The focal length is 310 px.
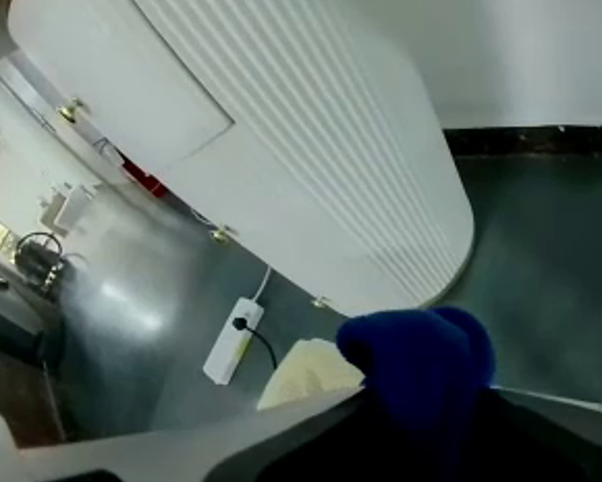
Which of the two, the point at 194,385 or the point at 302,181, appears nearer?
the point at 302,181

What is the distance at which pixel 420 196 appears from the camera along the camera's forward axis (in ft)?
1.364

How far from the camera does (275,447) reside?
0.071 metres

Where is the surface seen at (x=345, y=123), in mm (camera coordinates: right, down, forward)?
(41, -121, 315)

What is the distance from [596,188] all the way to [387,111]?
51.5cm

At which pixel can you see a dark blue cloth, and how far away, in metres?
(414,478), 0.089 metres

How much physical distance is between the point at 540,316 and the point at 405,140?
0.386 meters

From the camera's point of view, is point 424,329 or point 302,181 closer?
point 424,329

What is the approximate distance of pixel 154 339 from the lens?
46.24 inches

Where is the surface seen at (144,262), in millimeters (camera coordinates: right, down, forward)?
(-744, 101, 1548)

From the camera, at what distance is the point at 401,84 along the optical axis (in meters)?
0.340

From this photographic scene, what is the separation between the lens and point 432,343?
0.306 ft

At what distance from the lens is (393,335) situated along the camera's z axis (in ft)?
0.324

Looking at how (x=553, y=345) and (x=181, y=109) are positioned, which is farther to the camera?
(x=553, y=345)

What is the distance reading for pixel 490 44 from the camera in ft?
1.478

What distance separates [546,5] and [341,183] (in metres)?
0.469

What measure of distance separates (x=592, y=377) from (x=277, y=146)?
0.547 m

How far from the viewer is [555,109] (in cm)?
46.5
